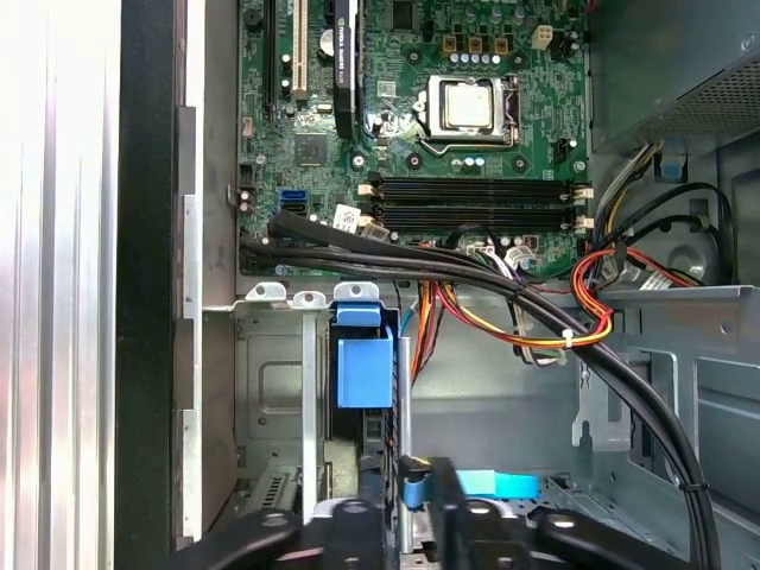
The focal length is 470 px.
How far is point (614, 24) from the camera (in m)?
0.315
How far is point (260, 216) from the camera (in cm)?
31.7
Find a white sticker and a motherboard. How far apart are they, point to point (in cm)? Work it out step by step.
White sticker: pixel (347, 216), depth ≈ 25.3 cm
Motherboard: pixel (401, 121), depth ≈ 32.7 cm
Difference across the image ≈ 8.5 cm
Depth difference = 32.7 - 25.3 = 7.4 cm
Total distance = sqrt(difference across the image^2 + depth difference^2) = sqrt(8.5^2 + 7.4^2) = 11.3 cm
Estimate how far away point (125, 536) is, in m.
0.155
